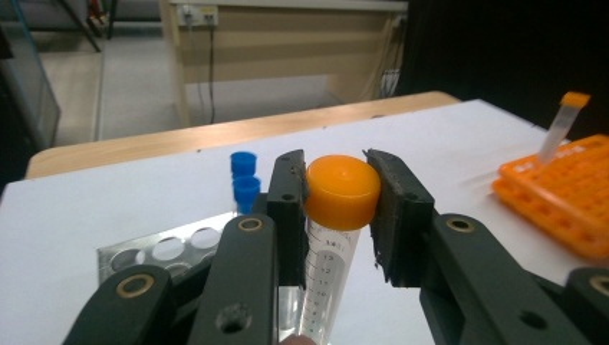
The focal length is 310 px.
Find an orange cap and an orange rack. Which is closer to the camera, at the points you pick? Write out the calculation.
Orange cap: pixel (343, 180), depth ≈ 9.8 cm
Orange rack: pixel (555, 191), depth ≈ 33.5 cm
Comparison: 9.8 < 33.5
Closer: orange cap
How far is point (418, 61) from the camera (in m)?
1.451
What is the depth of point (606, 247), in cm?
30.2
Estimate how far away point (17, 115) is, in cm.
110.4
